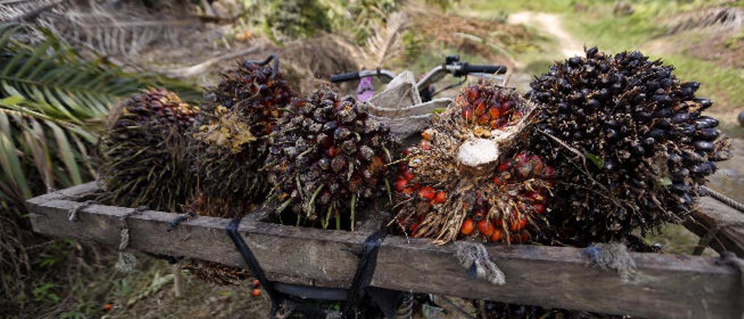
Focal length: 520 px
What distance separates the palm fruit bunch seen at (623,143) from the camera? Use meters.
0.921 meters
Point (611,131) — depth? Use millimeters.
924 millimeters
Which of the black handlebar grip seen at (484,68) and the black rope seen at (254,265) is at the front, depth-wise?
the black rope
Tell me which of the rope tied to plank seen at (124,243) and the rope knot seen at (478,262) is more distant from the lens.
the rope tied to plank
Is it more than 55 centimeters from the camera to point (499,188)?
yes
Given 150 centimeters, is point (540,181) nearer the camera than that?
yes
